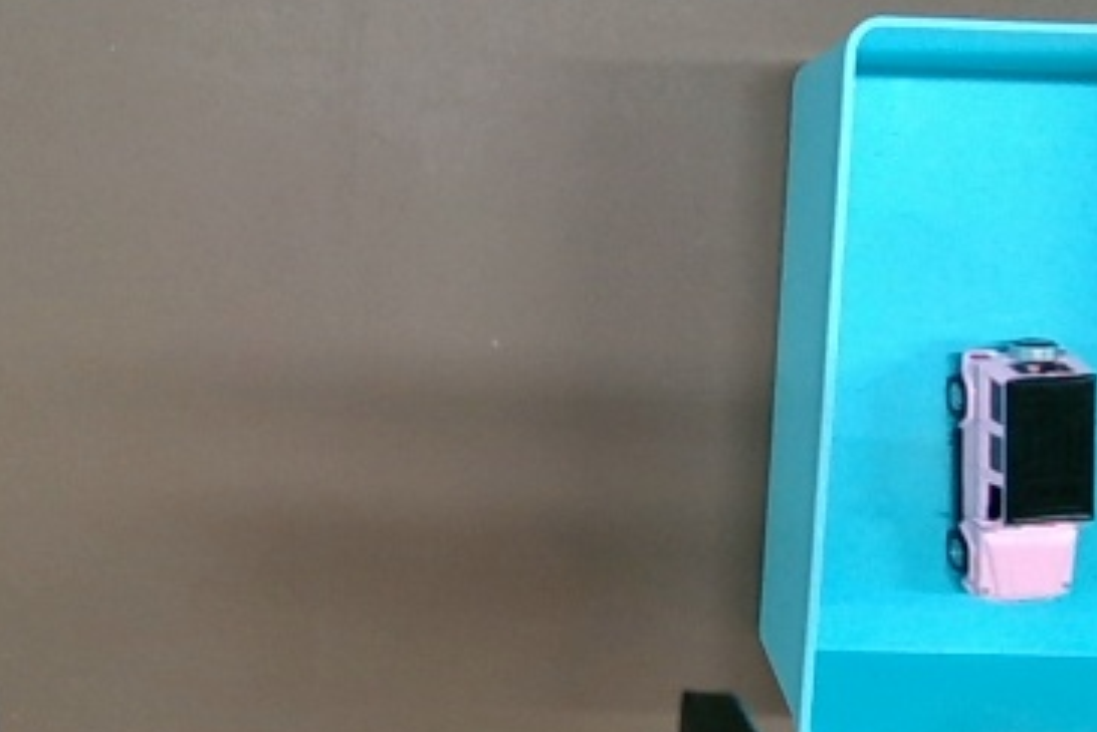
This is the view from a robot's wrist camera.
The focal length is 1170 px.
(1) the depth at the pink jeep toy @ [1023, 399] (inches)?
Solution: The camera is 21.1 inches from the pink jeep toy @ [1023, 399].
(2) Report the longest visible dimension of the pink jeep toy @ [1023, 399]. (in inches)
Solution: I'd say 5.1 inches.
